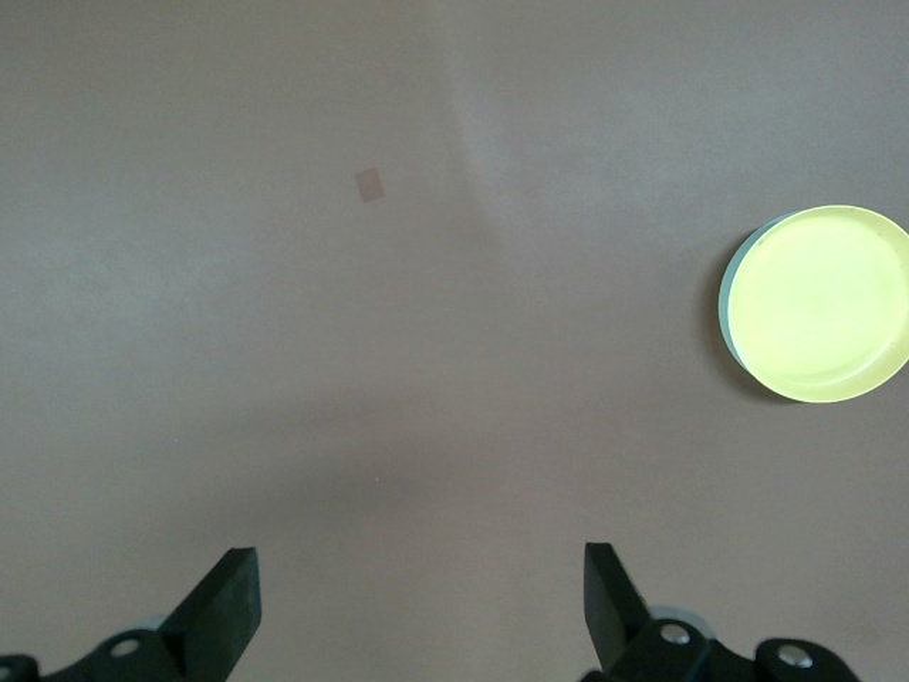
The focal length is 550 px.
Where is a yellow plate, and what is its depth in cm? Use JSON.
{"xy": [815, 284], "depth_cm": 53.8}
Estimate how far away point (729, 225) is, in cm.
53.8
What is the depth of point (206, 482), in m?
0.595
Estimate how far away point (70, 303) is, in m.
0.575
